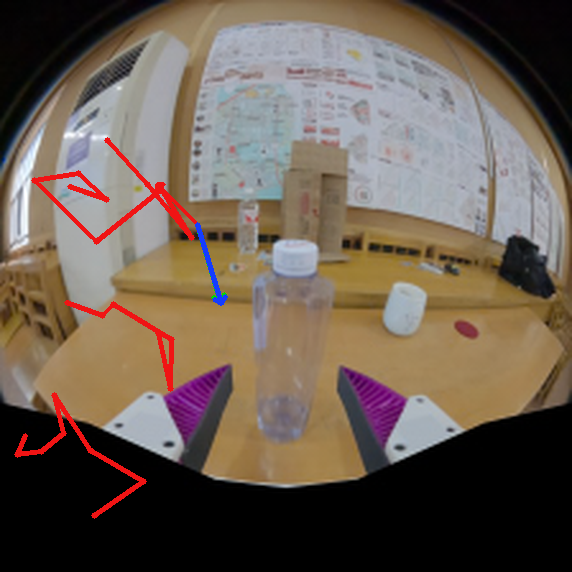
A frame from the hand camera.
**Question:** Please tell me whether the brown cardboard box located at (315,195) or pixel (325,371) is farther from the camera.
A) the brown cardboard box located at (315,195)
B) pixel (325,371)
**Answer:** A

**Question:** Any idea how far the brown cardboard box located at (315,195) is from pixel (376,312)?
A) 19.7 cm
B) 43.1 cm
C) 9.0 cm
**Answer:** B

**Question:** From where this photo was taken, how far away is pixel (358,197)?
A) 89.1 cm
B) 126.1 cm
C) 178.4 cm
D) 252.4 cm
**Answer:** A

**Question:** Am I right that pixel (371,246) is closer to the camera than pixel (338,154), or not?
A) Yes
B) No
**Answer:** B

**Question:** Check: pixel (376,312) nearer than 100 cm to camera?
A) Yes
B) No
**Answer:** A

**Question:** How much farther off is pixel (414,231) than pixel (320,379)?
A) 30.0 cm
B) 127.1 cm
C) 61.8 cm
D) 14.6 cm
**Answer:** C

